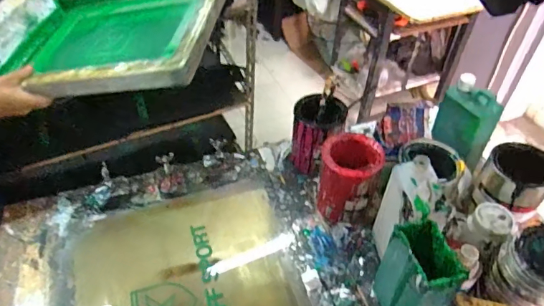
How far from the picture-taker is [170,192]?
0.884 m

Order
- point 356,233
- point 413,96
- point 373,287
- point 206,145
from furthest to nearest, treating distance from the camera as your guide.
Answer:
point 413,96
point 206,145
point 356,233
point 373,287

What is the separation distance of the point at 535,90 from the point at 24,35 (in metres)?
2.432

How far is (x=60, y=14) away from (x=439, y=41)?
207.8cm

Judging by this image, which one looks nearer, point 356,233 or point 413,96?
point 356,233

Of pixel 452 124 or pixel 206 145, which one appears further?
pixel 206 145

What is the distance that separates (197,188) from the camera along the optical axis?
0.901 m

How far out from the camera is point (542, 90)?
2.310 meters

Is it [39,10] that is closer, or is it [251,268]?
[251,268]

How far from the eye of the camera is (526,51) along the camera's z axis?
205.5 centimetres

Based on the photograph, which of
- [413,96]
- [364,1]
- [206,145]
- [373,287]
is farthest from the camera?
[413,96]

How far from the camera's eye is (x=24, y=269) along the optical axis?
754mm

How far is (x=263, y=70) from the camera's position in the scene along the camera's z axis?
8.801ft

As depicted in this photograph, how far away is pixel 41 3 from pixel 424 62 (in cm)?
181.1

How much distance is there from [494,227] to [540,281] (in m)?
0.109

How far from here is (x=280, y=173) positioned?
93.6 centimetres

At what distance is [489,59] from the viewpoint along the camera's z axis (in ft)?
7.013

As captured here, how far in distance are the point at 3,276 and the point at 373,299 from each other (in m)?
0.666

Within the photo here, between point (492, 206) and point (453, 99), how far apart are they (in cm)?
20.7

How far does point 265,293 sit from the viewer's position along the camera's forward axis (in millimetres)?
746

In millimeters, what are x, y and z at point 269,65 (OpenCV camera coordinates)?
(-17, -562, 2673)

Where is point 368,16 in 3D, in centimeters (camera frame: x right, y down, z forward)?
(45.3, -64.2, 198.2)

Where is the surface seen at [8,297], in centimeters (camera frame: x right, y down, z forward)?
(-46.9, 25.8, 71.9)
